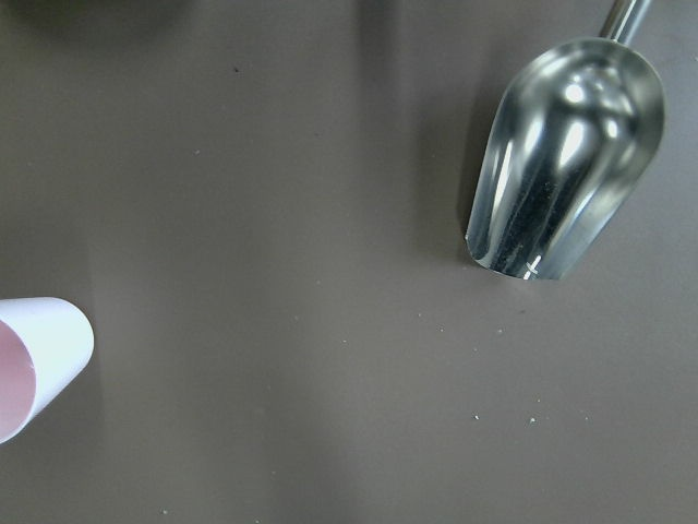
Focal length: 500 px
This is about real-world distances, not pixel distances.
Q: How far is the spot at <574, 18> from the spot at <638, 497>? Reply in plain English.
A: The actual distance between the spot at <574, 18> and the spot at <638, 497> is close to 0.335 metres.
Q: What is the true 3D distance from the spot at <45, 252> to the spot at <213, 492>? Reply in plain English.
A: The segment joining the spot at <45, 252> and the spot at <213, 492> has a length of 0.201 metres.
Q: Is it more than 0.58 metres from the camera to the spot at <670, 396>?
A: no
Q: How far off is the spot at <213, 492> from whoever took this picture? Reply in plain English.
A: The estimated depth of the spot at <213, 492> from the camera is 0.356 metres.
Q: I want to know how far the spot at <45, 252> is from the camera. Reply in plain English.
A: From the viewpoint of this photo, the spot at <45, 252> is 0.335 metres away.
